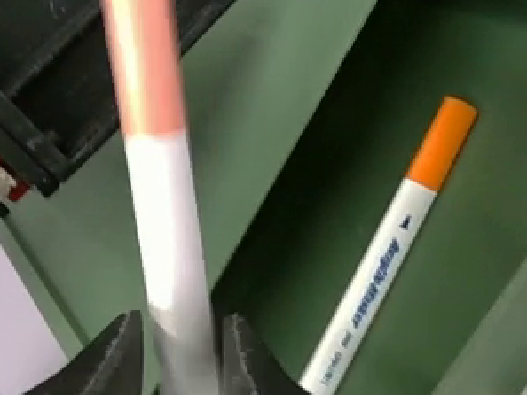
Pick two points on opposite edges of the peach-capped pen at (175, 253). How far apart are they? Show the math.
Physical size ≈ 1.3 cm
Opposite edges: (141, 258), (201, 250)
Size in the image = √((201 − 141)² + (258 − 250)²) = 61 px
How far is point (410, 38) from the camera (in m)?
0.245
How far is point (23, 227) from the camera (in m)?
0.312
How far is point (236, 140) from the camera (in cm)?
21.7
